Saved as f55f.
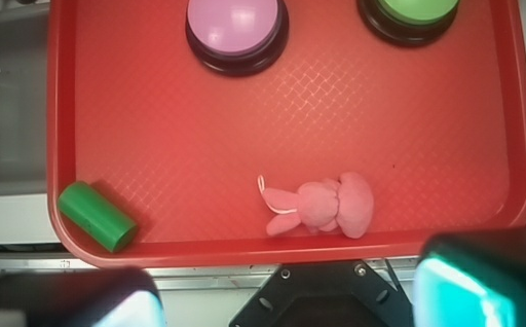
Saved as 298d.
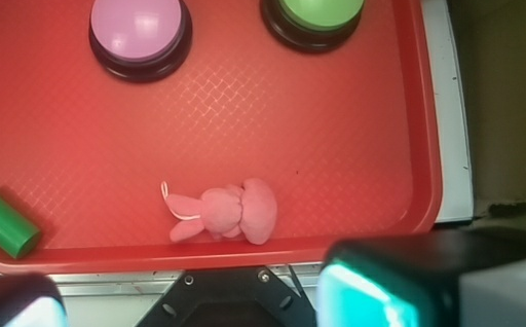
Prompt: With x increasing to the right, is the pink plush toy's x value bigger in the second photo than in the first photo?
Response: No

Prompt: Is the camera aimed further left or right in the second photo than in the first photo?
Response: Right

